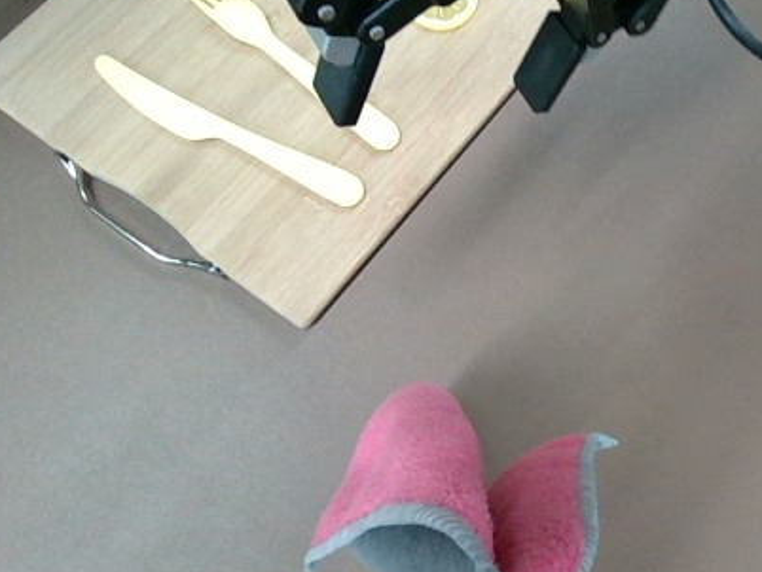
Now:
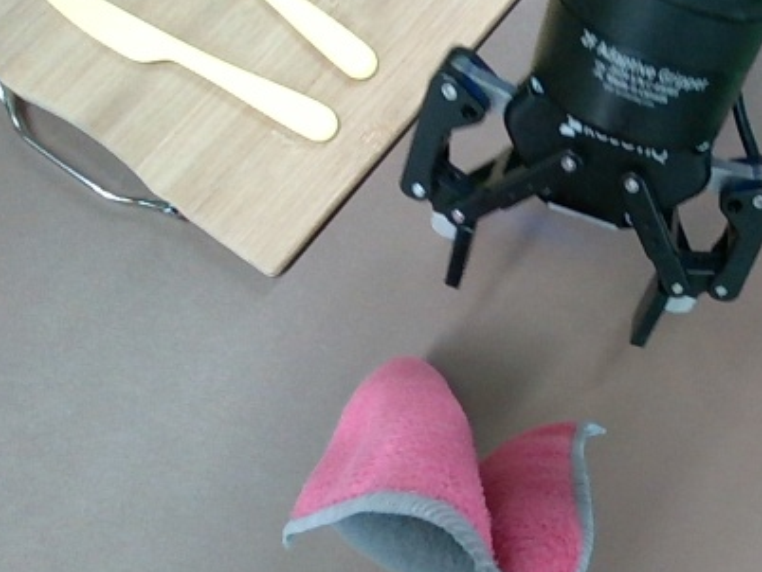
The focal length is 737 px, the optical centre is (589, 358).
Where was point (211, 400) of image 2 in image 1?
[246, 441]
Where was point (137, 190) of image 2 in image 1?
[185, 252]
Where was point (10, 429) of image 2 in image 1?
[68, 467]
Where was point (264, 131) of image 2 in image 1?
[298, 198]
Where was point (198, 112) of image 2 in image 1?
[240, 182]
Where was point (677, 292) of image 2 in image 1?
moved
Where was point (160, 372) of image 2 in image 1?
[201, 415]
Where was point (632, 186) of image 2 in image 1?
moved
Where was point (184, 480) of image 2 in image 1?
[221, 514]
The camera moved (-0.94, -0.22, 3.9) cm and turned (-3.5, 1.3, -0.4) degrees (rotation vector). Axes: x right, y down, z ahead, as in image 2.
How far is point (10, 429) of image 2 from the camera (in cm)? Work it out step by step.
Same point in image 1: (68, 467)
Lens distortion: too large to triangulate
Estimated depth: about 40.3 cm
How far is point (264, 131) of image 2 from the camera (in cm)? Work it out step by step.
Same point in image 1: (298, 198)
Lens distortion: small
Corrected for the turn = (298, 198) rotated by (3.5, -1.3, 0.4) degrees = (275, 146)
Shift in y = 146 - 131 = 15 px
Pixels from centre = 146 - 358 = -212 px
Depth = (focal length * move down - pixels from centre * move ahead) / shift = (737 * (-0.22) - (-212) * 3.9) / 15 = (-162.14 - (-826.8)) / 15 = 664.66 / 15 = 44.3 cm
